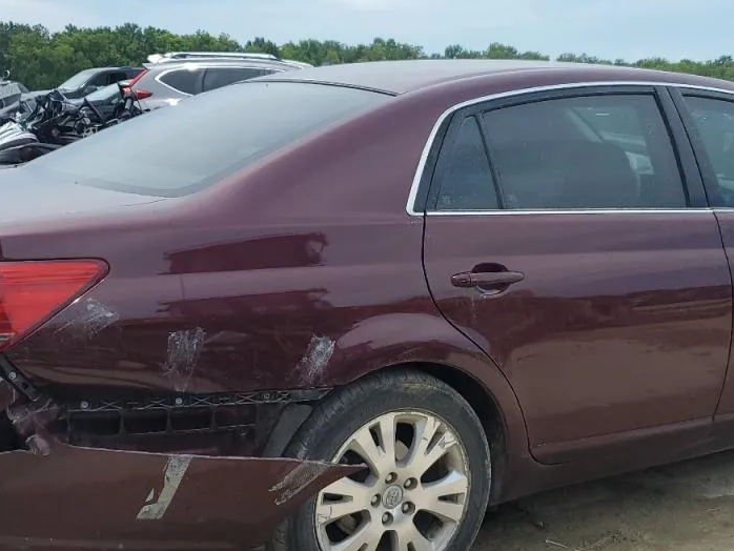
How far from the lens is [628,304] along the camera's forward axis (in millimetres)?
3420

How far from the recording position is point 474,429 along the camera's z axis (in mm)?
3175

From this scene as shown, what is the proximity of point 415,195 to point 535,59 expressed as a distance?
130 centimetres

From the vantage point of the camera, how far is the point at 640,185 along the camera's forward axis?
3612 millimetres

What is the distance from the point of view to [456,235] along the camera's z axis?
3.15 m

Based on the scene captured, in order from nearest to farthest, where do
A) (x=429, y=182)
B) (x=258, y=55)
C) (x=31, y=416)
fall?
(x=31, y=416)
(x=429, y=182)
(x=258, y=55)

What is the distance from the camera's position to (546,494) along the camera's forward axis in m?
4.11

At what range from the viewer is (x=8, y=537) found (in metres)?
2.62

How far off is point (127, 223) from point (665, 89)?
6.70 ft

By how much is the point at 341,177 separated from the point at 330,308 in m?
0.40

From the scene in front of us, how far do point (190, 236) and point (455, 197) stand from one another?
0.86 meters

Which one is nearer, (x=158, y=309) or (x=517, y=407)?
(x=158, y=309)

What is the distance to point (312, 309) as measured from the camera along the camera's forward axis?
2.86 meters

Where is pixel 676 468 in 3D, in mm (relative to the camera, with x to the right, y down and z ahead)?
(1300, 810, 4390)

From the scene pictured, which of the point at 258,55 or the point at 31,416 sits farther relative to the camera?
the point at 258,55

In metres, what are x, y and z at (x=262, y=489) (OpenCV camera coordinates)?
(-0.27, 0.56, 2.82)

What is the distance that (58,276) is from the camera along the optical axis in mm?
2620

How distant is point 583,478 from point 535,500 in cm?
53

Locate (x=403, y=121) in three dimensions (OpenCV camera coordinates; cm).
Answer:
(11, -46, 322)

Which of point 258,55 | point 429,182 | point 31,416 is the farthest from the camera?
point 258,55

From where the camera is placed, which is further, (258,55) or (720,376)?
(258,55)

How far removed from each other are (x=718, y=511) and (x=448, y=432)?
142cm

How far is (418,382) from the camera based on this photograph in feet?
10.0
